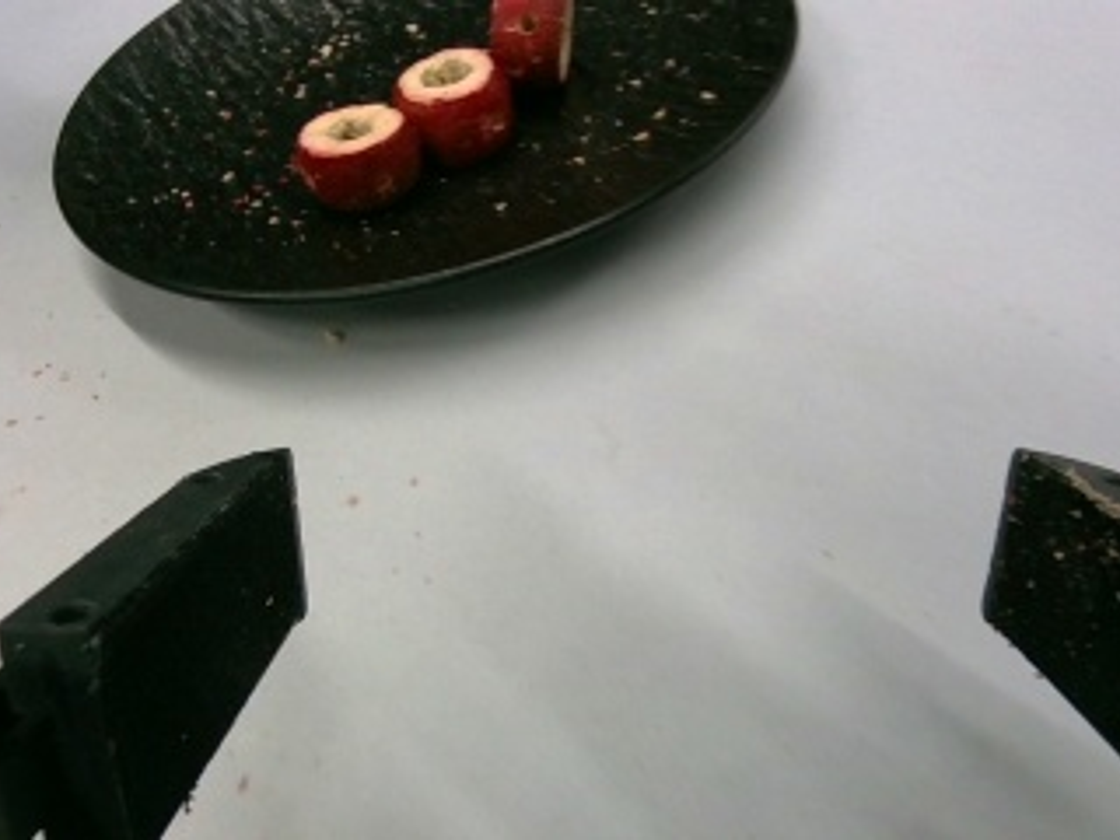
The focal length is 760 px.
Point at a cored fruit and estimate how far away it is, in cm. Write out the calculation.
Position in the image: (358, 152)
Edge pixels: (295, 157), (421, 157)
Span in the image = 421 − 295 = 126 px
Actual span ≈ 2.9 cm
Depth = focal length × actual span / span in the image = 760 × 2.9 / 126 = 17.5 cm
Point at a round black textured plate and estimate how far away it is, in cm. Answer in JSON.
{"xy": [183, 201], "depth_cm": 19.6}
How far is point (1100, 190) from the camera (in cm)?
17.5
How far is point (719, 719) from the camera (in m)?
0.117
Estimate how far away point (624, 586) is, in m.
0.133
